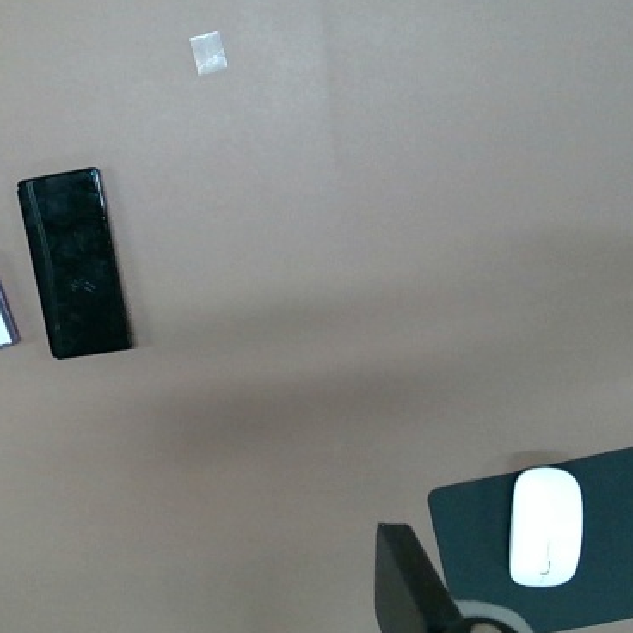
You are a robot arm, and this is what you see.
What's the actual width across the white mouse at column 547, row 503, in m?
0.06 meters.
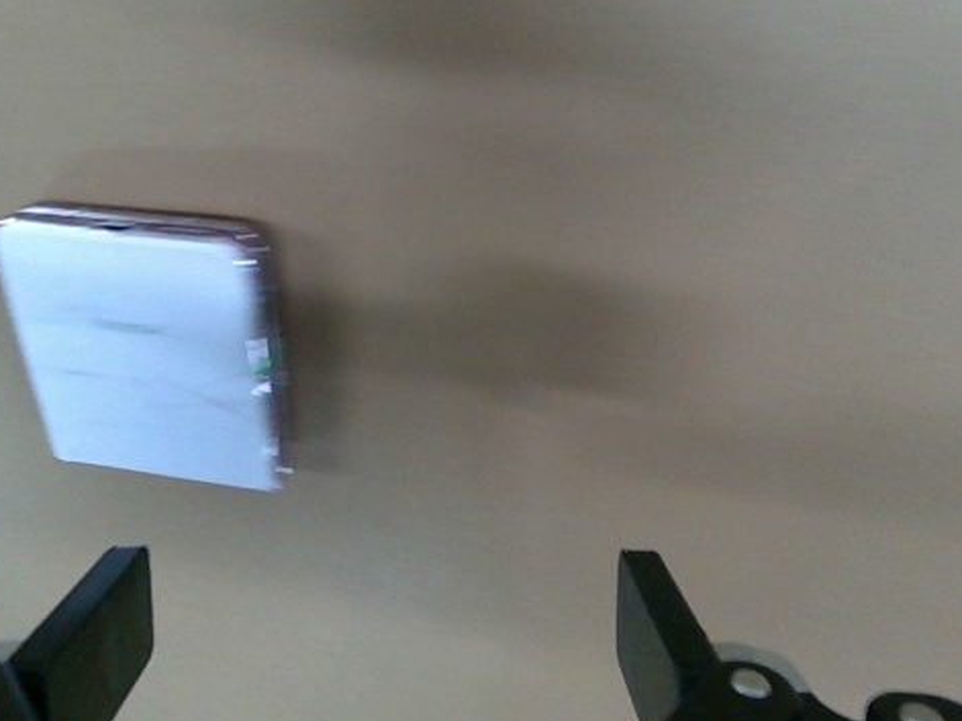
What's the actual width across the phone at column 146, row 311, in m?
0.08 meters.
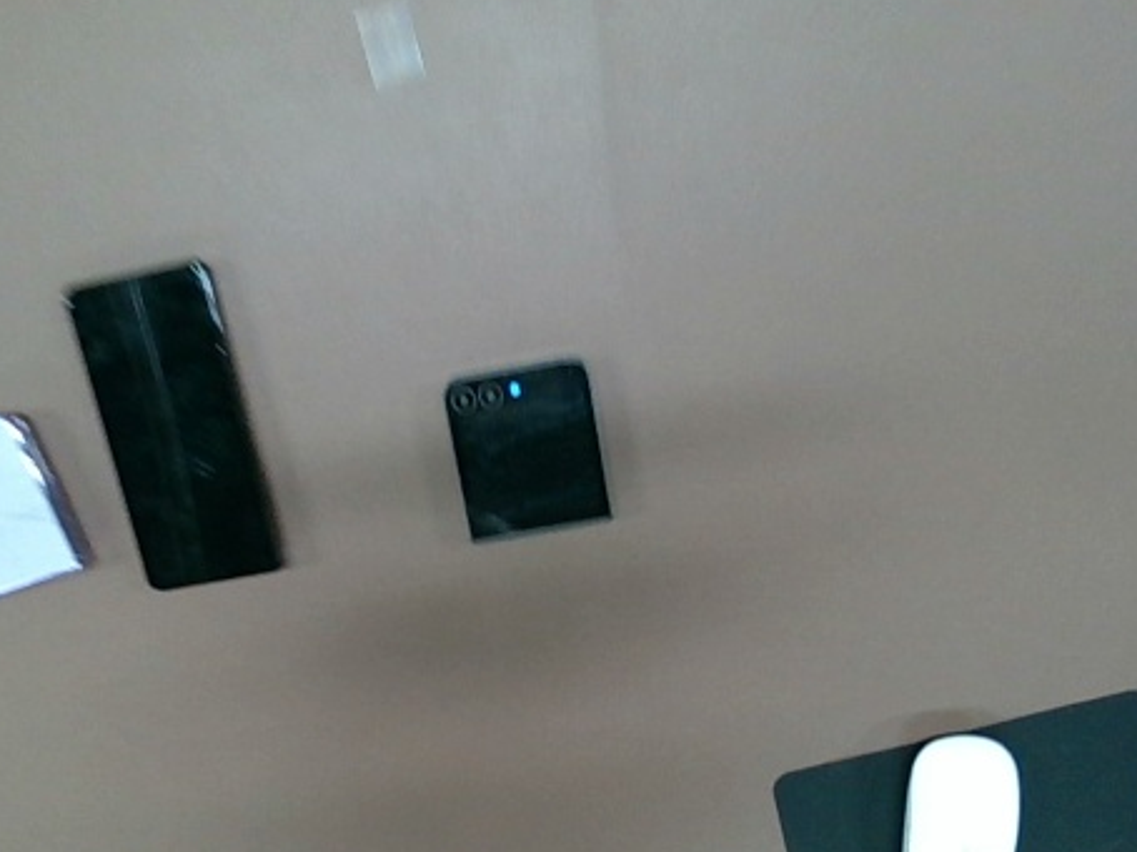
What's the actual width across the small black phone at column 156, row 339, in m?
0.07 meters.
